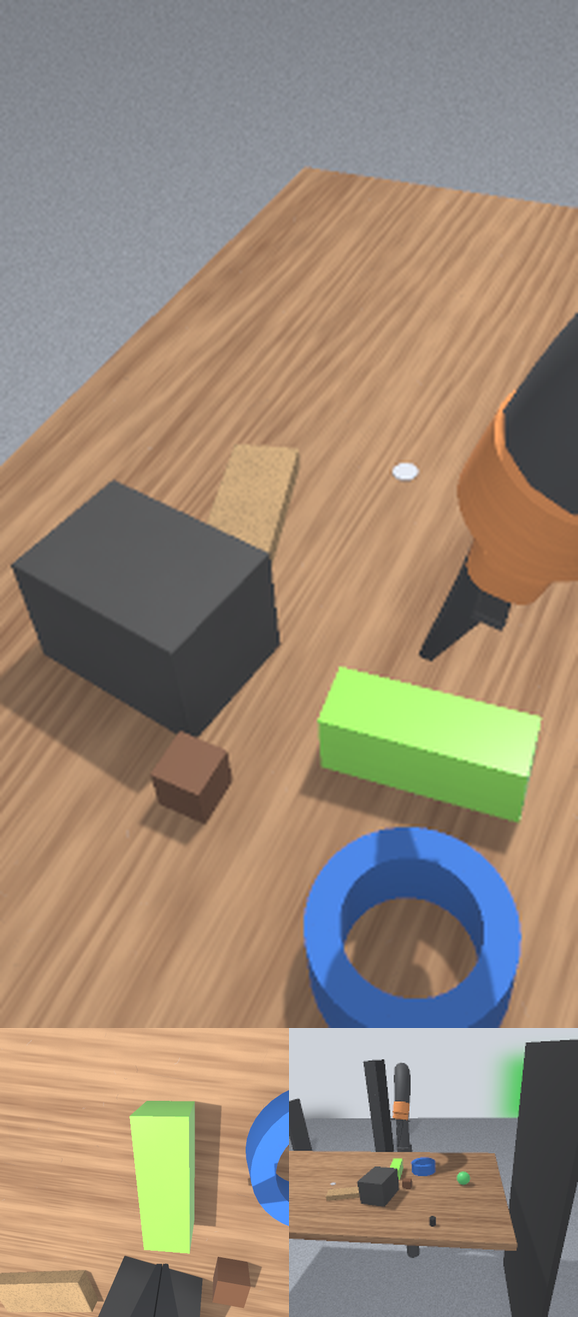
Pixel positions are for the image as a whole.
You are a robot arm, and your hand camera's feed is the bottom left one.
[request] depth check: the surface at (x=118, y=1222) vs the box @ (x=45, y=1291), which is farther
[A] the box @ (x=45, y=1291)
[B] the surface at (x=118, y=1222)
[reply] [A]
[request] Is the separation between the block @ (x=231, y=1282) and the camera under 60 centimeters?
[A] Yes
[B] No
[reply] [A]
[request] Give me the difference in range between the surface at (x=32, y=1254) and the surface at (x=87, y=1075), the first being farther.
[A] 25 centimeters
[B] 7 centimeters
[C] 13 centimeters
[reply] [C]
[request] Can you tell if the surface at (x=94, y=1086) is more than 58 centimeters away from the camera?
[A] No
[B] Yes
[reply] [A]
